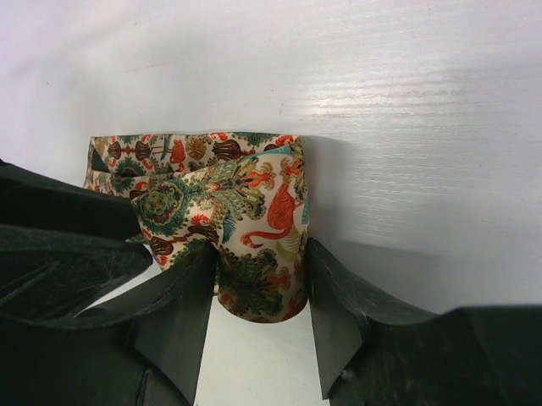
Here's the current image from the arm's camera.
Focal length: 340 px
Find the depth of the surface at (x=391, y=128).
11.7 cm.

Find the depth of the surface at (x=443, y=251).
11.6 cm.

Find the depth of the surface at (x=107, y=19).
20.8 cm.

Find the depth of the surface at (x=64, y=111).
27.3 cm.

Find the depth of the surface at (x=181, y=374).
9.3 cm.

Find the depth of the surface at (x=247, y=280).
12.8 cm.

